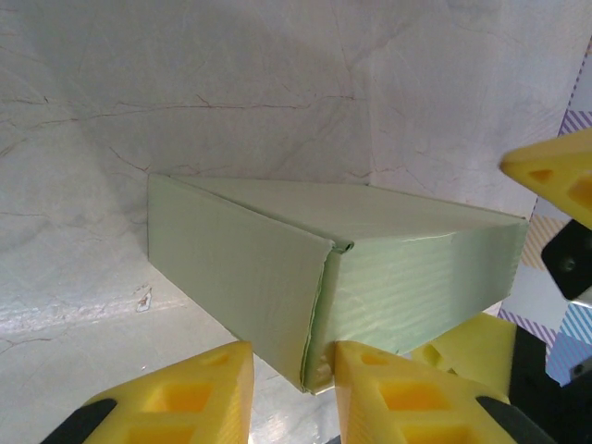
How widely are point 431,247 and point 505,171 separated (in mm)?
41

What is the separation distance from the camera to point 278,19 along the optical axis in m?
0.169

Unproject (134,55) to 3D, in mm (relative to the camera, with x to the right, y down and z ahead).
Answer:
(-58, -62, 133)

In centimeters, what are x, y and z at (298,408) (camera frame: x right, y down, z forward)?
(0.6, 14.0, 27.3)

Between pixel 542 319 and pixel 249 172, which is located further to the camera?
pixel 542 319

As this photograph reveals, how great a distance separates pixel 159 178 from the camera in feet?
0.471

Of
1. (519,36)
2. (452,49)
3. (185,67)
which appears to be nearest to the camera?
(185,67)

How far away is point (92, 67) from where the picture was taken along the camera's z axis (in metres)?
0.125

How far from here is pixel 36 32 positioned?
11.3cm

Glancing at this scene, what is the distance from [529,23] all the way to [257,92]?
1.122 feet

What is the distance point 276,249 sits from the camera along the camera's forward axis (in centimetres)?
9.3

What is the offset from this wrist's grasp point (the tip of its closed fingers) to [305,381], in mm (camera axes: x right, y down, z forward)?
(3, 4, -4)

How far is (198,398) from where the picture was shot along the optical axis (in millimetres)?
71

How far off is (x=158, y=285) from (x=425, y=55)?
0.759ft

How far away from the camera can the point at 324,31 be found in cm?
18.9

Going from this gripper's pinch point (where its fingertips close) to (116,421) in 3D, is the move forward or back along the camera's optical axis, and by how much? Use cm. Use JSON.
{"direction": "back", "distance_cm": 3.6}

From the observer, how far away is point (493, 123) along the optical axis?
0.367 m

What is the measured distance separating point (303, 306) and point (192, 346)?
12.4 cm

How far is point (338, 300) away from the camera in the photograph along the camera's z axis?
0.084 meters

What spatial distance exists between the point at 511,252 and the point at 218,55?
16.0 cm

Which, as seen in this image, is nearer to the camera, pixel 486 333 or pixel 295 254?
pixel 295 254

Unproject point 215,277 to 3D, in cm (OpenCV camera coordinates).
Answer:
(-2.4, 1.7, 11.5)

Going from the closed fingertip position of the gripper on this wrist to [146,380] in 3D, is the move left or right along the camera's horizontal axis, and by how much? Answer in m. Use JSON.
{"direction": "left", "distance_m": 0.029}

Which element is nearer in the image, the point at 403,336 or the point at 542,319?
the point at 403,336

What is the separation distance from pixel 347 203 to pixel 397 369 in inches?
3.00

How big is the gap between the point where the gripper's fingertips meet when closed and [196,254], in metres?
0.051

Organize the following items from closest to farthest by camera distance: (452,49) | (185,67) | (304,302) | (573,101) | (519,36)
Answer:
(304,302) < (185,67) < (452,49) < (519,36) < (573,101)
